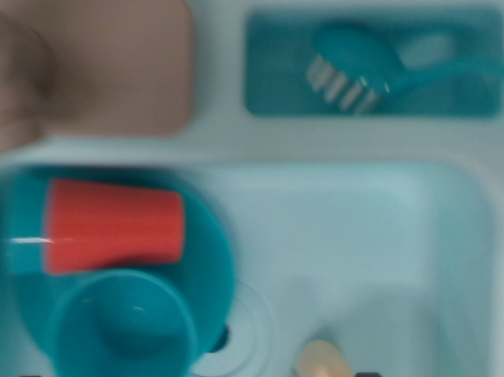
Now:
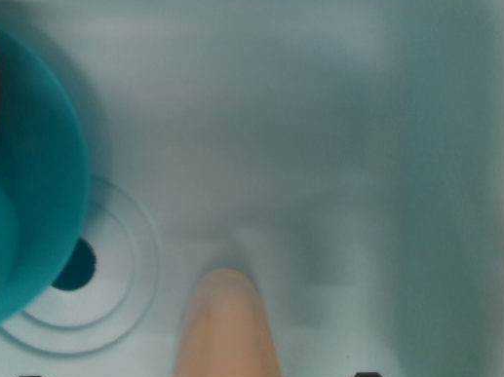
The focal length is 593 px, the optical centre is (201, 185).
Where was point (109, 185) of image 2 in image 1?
[242, 284]
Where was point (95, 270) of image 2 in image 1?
[229, 338]
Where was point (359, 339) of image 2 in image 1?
out of view
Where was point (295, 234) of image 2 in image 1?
[364, 316]
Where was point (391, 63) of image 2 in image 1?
[427, 211]
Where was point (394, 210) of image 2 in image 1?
[430, 304]
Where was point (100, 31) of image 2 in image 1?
[239, 187]
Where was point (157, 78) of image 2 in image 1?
[274, 215]
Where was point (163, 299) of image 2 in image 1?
[276, 359]
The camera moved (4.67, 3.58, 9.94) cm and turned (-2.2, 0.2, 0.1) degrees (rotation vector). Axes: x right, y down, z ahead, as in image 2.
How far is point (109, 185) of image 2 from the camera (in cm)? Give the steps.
Match in image 1: (242, 284)
Lens distortion: small
Corrected for the turn = (242, 284) rotated by (2.2, -0.2, -0.1) degrees = (240, 261)
Parallax in x = 240 − 109 = 131 px
Pixels from centre = 240 − 201 = 39 px
Depth = (focal length × move right − pixels from centre × move ahead) ÷ parallax = (593 × 4.67 − 39 × 9.94) ÷ 131 = (2769.31 − 387.66) ÷ 131 = 2381.65 ÷ 131 = 18.2 cm
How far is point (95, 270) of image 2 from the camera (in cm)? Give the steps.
Match in image 1: (229, 338)
Lens distortion: small
Corrected for the turn = (229, 338) rotated by (2.2, -0.2, -0.1) degrees = (227, 314)
Parallax in x = 227 − 95 = 132 px
Pixels from centre = 227 − 201 = 26 px
Depth = (focal length × move right − pixels from centre × move ahead) ÷ parallax = (593 × 4.67 − 26 × 9.94) ÷ 132 = (2769.31 − 258.44) ÷ 132 = 2510.87 ÷ 132 = 19.0 cm
